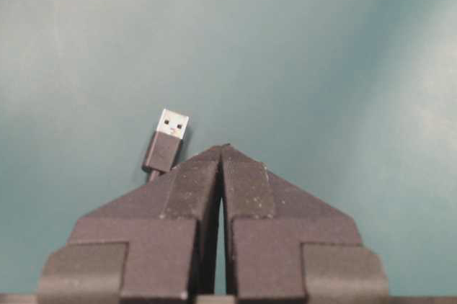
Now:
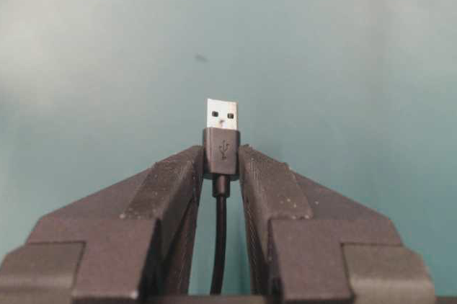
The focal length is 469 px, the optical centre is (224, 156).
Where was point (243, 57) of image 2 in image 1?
[207, 132]
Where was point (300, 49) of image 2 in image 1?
[262, 146]
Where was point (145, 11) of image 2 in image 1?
[138, 52]
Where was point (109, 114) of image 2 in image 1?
[61, 134]
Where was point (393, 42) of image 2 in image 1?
[349, 176]
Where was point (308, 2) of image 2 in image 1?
[289, 106]
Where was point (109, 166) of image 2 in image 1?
[39, 182]
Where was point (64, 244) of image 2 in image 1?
on the gripper
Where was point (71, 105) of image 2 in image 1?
[30, 111]
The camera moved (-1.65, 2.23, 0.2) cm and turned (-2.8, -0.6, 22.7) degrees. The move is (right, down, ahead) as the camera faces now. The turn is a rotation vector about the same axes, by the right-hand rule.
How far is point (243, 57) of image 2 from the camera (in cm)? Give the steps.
Same point in image 1: (207, 132)
Lens distortion: small
Without the rotation = (207, 132) rotated by (2.8, 0.6, -22.7) degrees = (199, 117)
Shift in y = 117 − 57 = 60 px
Pixels from centre = 117 − 156 = -39 px
Depth = (focal length × move down − pixels from centre × move ahead) ÷ shift = (469 × 2.23 − (-39) × 0.2) ÷ 60 = (1045.87 − (-7.8)) ÷ 60 = 1053.67 ÷ 60 = 17.6 cm
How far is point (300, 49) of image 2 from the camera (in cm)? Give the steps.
Same point in image 1: (262, 146)
Lens distortion: small
Without the rotation = (262, 146) rotated by (2.8, 0.6, -22.7) degrees = (256, 109)
Shift in y = 109 − 49 = 60 px
Pixels from centre = 109 − 156 = -47 px
Depth = (focal length × move down − pixels from centre × move ahead) ÷ shift = (469 × 2.23 − (-47) × 0.2) ÷ 60 = (1045.87 − (-9.4)) ÷ 60 = 1055.27 ÷ 60 = 17.6 cm
